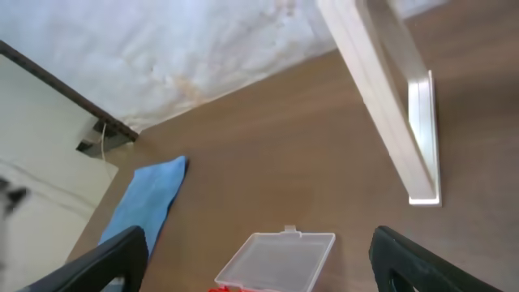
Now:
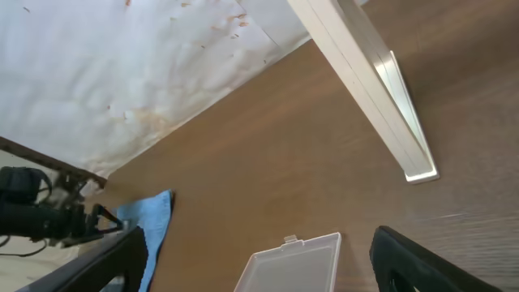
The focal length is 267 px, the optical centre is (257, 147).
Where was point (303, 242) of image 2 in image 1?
[301, 234]
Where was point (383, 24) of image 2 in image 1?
[431, 41]
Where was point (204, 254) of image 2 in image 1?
[211, 223]
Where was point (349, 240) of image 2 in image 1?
[342, 243]
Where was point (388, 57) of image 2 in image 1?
[423, 78]
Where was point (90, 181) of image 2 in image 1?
[124, 132]
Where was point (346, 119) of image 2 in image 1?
[369, 130]
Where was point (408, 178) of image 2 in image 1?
[410, 201]
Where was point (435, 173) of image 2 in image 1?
[437, 201]
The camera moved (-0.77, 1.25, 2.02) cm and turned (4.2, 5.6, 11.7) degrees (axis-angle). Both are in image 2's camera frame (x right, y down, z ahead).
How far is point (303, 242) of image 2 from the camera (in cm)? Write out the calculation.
In image 1: (301, 234)
Lens distortion: small
With the camera's turn undone = (301, 234) rotated by (-4.2, -5.6, -11.7) degrees = (294, 246)
Shift in x = 294 - 303 = -9 px, too small to triangulate
Depth ≈ 29.0 cm
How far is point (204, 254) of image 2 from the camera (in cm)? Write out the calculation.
In image 1: (211, 223)
Lens distortion: small
With the camera's turn undone = (211, 223) rotated by (-4.2, -5.6, -11.7) degrees = (202, 257)
Shift in y = 257 - 254 = 3 px, too small to triangulate
Depth ≈ 41.1 cm
